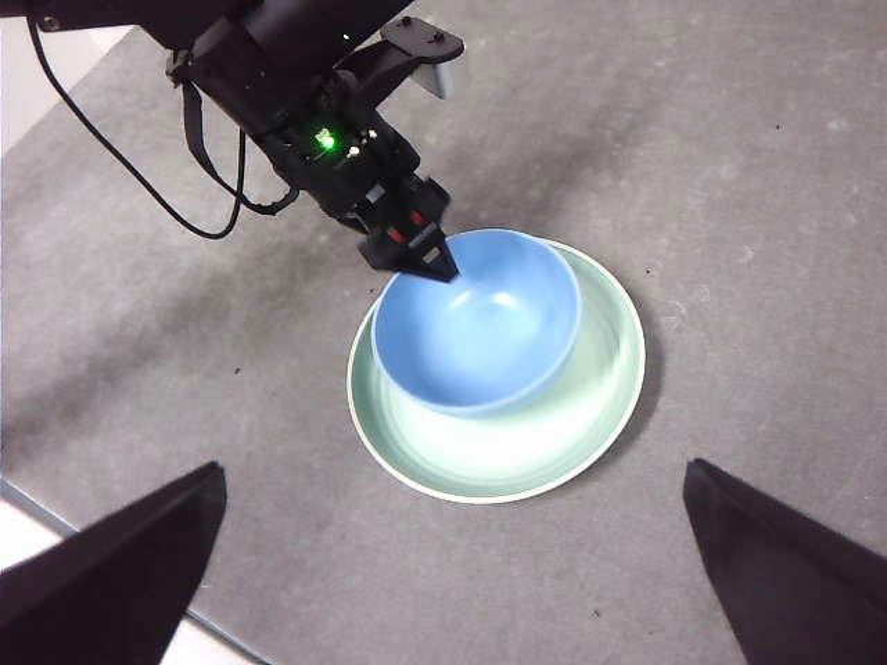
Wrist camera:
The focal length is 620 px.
lateral correction for the blue bowl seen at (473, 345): 0.013m to the right
distance, fingertips to the green plate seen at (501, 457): 0.286m
